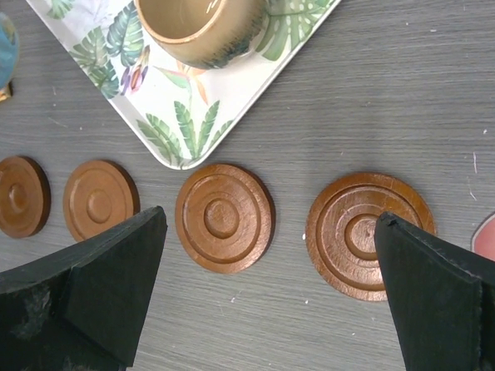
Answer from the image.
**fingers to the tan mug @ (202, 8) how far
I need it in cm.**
The fingertips are 26 cm from the tan mug @ (202, 8).

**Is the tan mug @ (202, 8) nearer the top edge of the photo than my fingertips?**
Yes.

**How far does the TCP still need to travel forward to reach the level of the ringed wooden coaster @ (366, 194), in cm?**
That'd be 10 cm.

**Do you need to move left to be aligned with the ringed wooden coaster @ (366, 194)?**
No.

